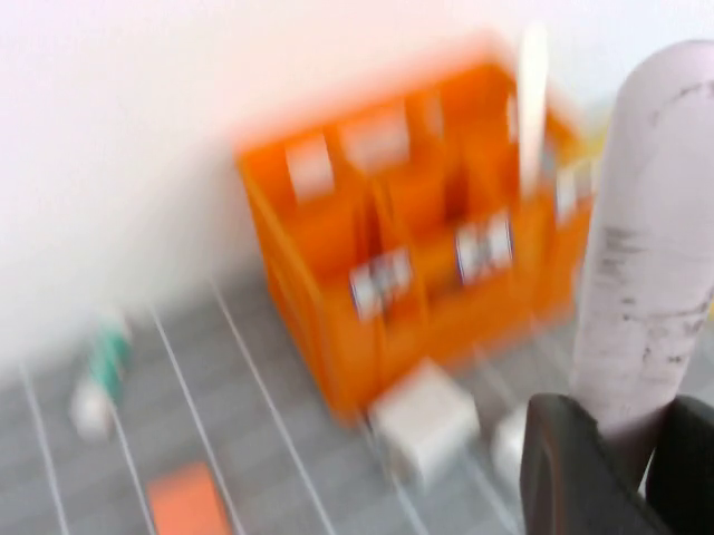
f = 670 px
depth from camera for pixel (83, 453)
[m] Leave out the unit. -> 0.451
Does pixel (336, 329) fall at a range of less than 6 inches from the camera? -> No
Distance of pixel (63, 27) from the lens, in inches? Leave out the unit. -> 14.2
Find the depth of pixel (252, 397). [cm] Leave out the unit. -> 47.0
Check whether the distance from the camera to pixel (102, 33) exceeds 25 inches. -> No
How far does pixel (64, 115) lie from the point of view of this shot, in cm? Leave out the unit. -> 39.5
